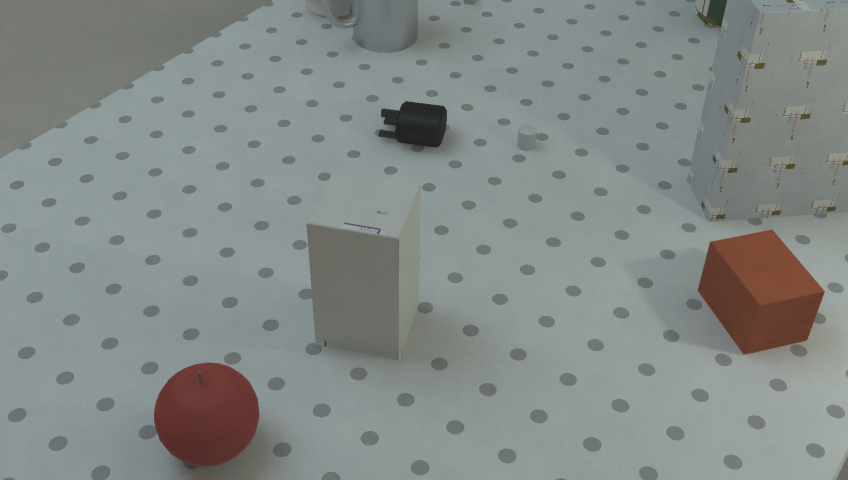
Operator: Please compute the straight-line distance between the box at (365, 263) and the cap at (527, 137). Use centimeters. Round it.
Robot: 32
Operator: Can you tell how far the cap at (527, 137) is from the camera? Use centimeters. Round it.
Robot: 102
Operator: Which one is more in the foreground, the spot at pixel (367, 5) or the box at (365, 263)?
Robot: box at (365, 263)
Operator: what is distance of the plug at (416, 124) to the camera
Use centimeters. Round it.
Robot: 101
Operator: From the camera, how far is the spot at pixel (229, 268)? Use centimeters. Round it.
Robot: 90
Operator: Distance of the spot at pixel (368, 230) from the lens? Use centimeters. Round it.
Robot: 74
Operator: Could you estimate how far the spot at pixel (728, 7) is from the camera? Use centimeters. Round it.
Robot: 87
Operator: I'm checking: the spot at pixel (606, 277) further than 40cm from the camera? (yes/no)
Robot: yes
